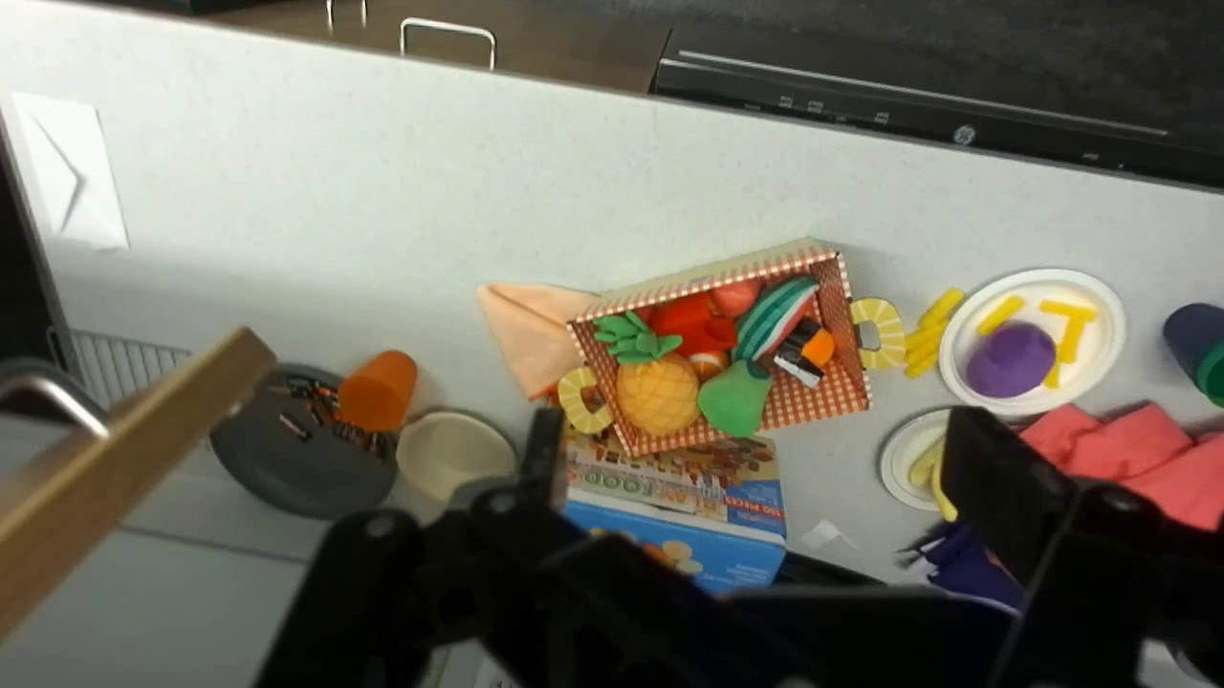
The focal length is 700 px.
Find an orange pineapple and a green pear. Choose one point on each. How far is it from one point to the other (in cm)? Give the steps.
Orange pineapple: pixel (657, 395), depth ≈ 71.2 cm
Green pear: pixel (735, 397), depth ≈ 70.5 cm
Gap across the image ≈ 7.8 cm
Depth gap = 71.2 - 70.5 = 0.7 cm
Straight-line distance = √(gap across the image² + depth gap²) = √(7.8² + 0.7²) = 7.8 cm
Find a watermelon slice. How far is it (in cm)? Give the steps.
Location: (779, 317)
Edge pixels: (733, 359), (811, 277)
Apparent span = √((811 - 733)² + (359 - 277)²) = 113 px
True span ≈ 11.5 cm
Distance = focal length × true span / apparent span = 700 × 11.5 / 113 = 71.2 cm
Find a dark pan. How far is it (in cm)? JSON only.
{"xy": [296, 468], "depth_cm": 95.6}
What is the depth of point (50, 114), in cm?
74.7
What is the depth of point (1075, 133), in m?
0.711
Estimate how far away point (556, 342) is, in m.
0.798
